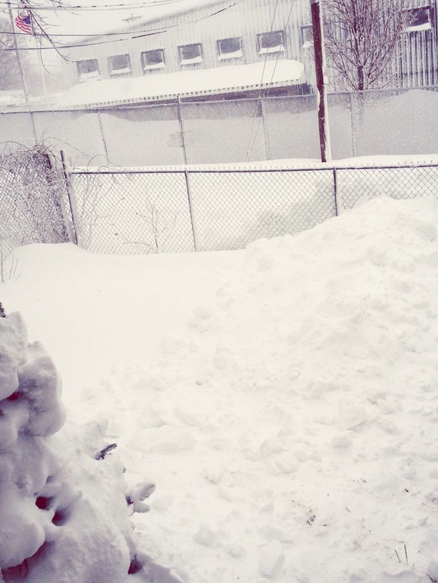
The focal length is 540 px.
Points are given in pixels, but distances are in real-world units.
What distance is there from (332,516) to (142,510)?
131 cm

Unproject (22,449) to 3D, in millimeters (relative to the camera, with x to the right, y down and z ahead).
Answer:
(-704, 569, 1977)

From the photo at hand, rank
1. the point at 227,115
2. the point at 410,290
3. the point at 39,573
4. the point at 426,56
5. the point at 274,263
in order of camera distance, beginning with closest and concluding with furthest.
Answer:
1. the point at 39,573
2. the point at 410,290
3. the point at 274,263
4. the point at 227,115
5. the point at 426,56

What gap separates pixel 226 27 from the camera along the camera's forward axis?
26.8 m

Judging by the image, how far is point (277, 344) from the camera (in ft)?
17.8

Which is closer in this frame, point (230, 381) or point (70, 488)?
point (70, 488)

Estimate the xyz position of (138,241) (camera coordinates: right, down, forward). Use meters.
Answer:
(-1.42, -0.88, 9.61)

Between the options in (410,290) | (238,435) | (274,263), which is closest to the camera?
(238,435)

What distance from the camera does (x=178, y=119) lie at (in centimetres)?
1698

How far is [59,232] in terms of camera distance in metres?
8.95

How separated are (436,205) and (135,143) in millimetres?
13003

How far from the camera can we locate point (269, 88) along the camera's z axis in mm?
21475

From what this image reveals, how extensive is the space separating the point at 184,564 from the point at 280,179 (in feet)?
35.4

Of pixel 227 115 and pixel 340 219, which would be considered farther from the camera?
pixel 227 115

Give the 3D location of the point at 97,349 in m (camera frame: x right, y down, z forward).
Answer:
(-1.29, 0.62, 5.83)

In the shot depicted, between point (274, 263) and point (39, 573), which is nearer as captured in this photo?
point (39, 573)

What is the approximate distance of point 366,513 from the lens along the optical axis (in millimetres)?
3412

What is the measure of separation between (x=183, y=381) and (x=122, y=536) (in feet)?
9.64

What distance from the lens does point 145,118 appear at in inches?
751

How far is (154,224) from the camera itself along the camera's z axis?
927cm

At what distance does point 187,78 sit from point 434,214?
65.7 feet

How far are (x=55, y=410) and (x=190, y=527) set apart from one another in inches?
69.1

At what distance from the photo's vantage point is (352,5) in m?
18.6
